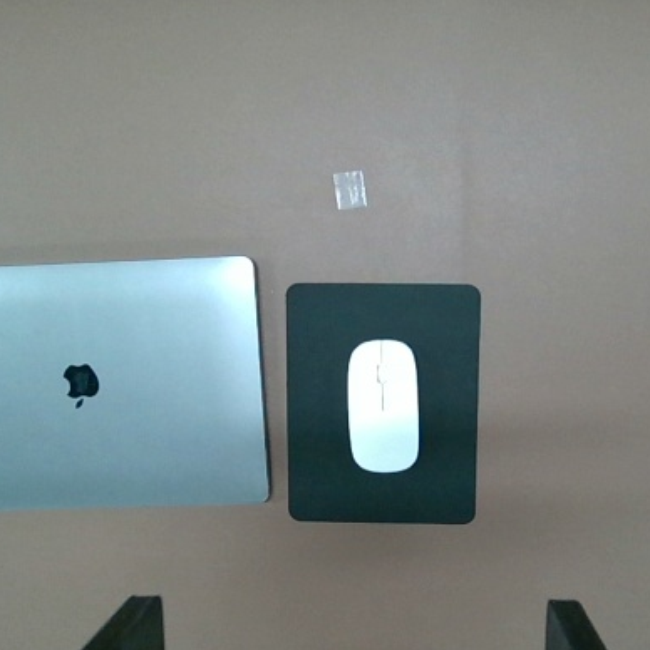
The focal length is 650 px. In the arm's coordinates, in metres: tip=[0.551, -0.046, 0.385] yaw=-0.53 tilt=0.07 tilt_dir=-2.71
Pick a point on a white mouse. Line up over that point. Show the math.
White mouse: at (382, 371)
Going straight down, the gripper lands at: (403, 378)
Offset right in the picture: about -0.017 m
Offset up in the picture: about 0.006 m
Picture right, in the arm's axes = (cos(yaw), sin(yaw)) = (cos(-0.53), sin(-0.53)) = (0.863, -0.506)
Picture up, in the arm's axes = (-sin(yaw), cos(yaw)) = (0.506, 0.863)
Move = offset right * picture right + offset up * picture up = -0.017 * (0.863, -0.506) + 0.006 * (0.506, 0.863) = (-0.012, 0.014) m
Goal = tip + move = (0.551, -0.046) + (-0.012, 0.014) = (0.539, -0.032) m
Distance to move = sqrt((-0.012)^2 + 0.014^2) = 0.018 m
Lined up before the move (within 0.02 m)? 0.018 < 0.02, so yes
